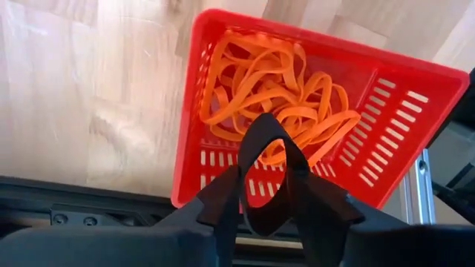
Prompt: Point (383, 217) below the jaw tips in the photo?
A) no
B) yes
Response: B) yes

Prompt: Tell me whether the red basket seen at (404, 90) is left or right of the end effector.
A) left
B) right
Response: B) right

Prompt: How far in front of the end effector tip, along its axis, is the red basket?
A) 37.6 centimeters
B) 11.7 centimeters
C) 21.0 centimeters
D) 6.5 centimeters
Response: D) 6.5 centimeters

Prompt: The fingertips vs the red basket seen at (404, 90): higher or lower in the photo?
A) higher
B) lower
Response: B) lower

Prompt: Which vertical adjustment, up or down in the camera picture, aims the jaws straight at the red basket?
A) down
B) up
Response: B) up

